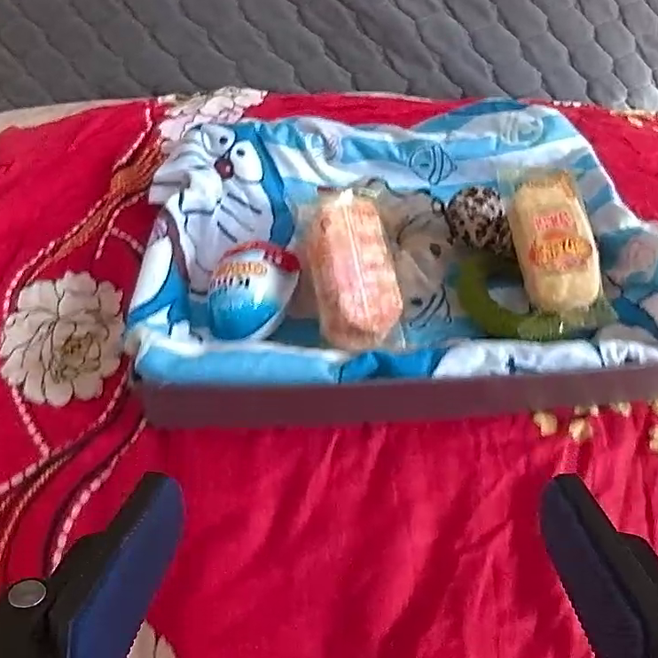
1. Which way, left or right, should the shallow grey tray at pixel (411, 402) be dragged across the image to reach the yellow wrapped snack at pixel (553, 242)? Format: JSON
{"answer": "right"}
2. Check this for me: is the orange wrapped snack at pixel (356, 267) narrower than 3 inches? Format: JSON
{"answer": true}
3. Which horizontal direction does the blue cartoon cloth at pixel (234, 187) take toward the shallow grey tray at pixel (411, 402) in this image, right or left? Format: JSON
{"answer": "right"}
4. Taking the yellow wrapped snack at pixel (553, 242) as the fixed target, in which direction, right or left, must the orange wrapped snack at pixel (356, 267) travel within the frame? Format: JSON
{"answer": "right"}
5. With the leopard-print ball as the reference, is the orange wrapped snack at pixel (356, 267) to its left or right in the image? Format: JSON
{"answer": "left"}
